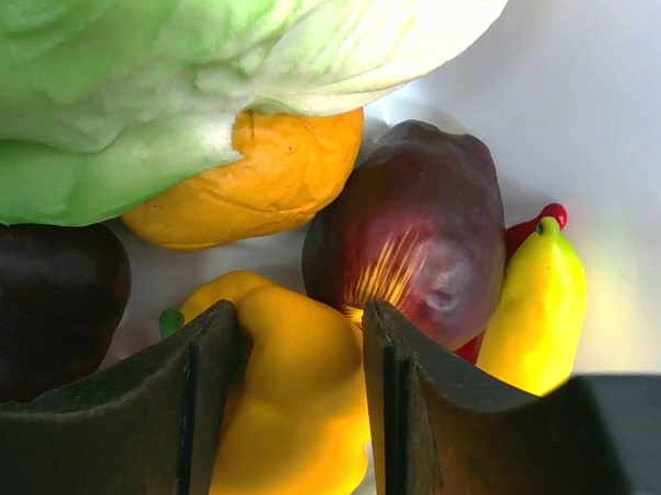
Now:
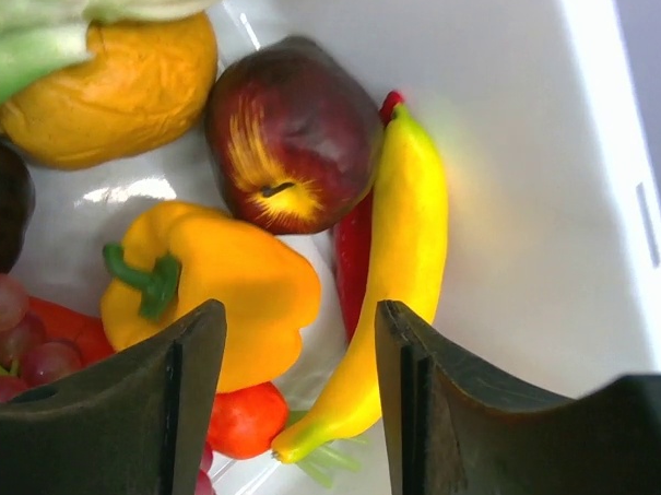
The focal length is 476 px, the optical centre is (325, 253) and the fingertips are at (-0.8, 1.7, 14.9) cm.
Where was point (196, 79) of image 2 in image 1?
[339, 173]
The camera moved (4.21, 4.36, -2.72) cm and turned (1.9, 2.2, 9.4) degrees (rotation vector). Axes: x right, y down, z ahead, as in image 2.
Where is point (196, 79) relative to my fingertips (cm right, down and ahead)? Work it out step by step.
In image 1: (339, 173)
Lens distortion: small
With the camera's turn undone = (339, 173) rotated by (-1.9, -2.2, -9.4) degrees = (309, 189)
Shift in x = 309 - 196 = 113 px
Pixels from centre = 309 - 325 = -16 px
Depth = (focal length * move right - pixels from centre * move ahead) / shift = (476 * 4.21 - (-16) * (-2.72)) / 113 = (2003.96 - 43.52) / 113 = 1960.44 / 113 = 17.3 cm
Right of the camera = (x - centre x) * depth / focal length = (196 - 325) * 17.3 / 476 = -4.7 cm
Down from the camera = (y - centre y) * depth / focal length = (79 - 253) * 17.3 / 476 = -6.3 cm
Offset = (right, down, depth) - fingertips = (-4.7, -6.3, 17.3) - (-0.8, 1.7, 14.9) = (-3.9, -8.0, 2.4) cm
Between the fingers? no
